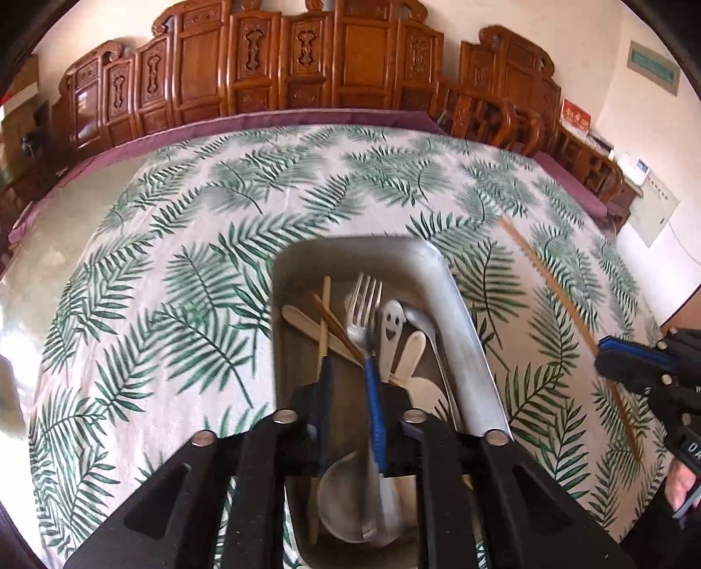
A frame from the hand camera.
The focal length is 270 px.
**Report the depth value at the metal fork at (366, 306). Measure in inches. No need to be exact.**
8 inches.

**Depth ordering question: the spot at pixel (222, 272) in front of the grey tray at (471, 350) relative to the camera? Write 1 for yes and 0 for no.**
0

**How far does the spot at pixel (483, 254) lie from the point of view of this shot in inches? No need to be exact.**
11 inches.

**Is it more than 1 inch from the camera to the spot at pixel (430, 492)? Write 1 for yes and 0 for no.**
1

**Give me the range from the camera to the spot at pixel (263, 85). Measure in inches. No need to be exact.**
32 inches.

